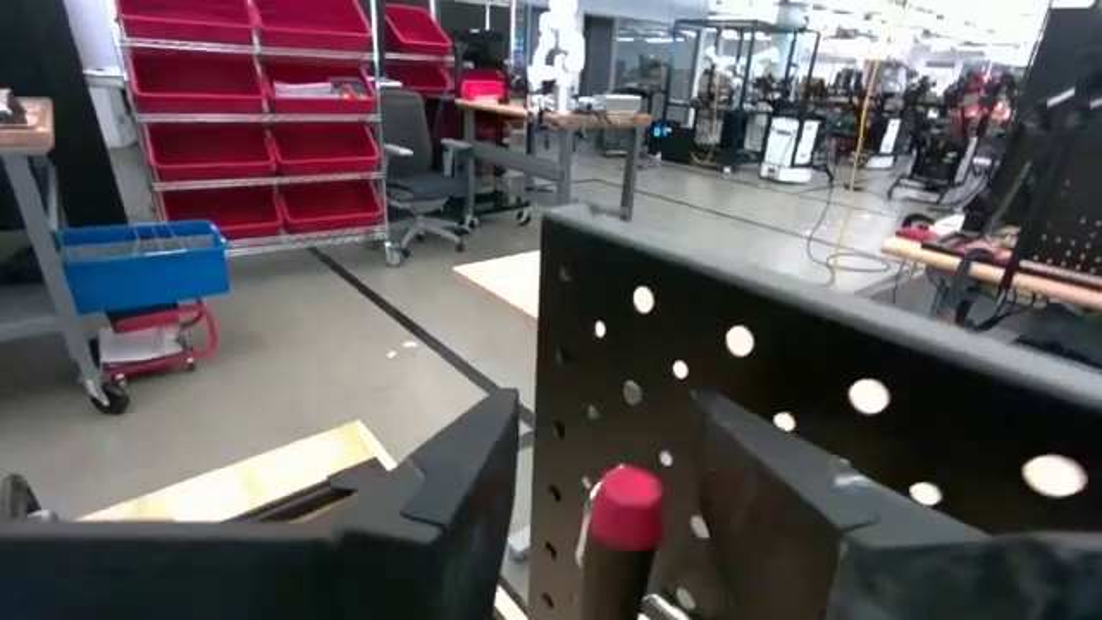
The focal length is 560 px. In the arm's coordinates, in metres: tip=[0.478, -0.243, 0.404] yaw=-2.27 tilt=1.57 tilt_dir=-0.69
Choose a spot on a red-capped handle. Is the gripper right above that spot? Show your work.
Red-capped handle: pixel (624, 515)
Where the gripper would land: (605, 469)
Offset right in the picture ≈ 0.003 m
Offset up in the picture ≈ -0.009 m
Picture right, in the arm's axes = (cos(yaw), sin(yaw)) = (cos(-2.27), sin(-2.27)) = (-0.644, -0.765)
Picture up, in the arm's axes = (-sin(yaw), cos(yaw)) = (0.765, -0.644)
Move = offset right × picture right + offset up × picture up = 0.003 × (-0.644, -0.765) + (-0.009) × (0.765, -0.644) = (-0.009, 0.004) m
New position = tip + move = (0.478, -0.243) + (-0.009, 0.004) = (0.469, -0.239) m
Length of the move = √((-0.009)² + 0.004²) = 0.010 m
Lined up (within 0.02 m)? 0.010 < 0.02, so yes
